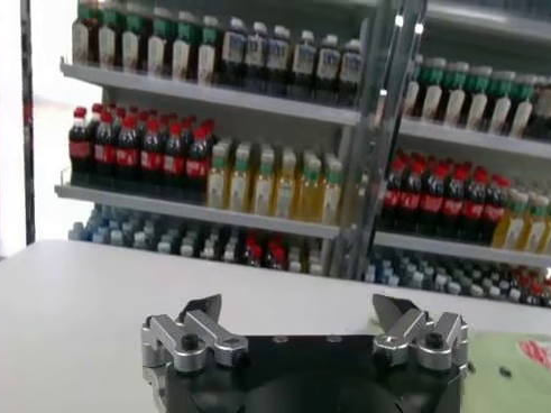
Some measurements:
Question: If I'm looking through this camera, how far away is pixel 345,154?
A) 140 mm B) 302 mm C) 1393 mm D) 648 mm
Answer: C)

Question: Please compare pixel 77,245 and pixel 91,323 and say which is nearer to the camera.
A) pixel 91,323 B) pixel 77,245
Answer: A)

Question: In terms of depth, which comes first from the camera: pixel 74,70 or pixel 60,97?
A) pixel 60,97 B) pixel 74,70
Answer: B)

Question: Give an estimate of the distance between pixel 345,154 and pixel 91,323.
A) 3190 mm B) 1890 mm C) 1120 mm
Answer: C)

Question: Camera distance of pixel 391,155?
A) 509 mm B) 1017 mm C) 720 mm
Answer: B)

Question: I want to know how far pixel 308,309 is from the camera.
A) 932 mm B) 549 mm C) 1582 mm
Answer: B)

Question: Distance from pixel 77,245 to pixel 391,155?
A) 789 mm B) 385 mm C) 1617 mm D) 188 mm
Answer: A)

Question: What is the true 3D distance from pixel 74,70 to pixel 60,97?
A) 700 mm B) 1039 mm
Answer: A)

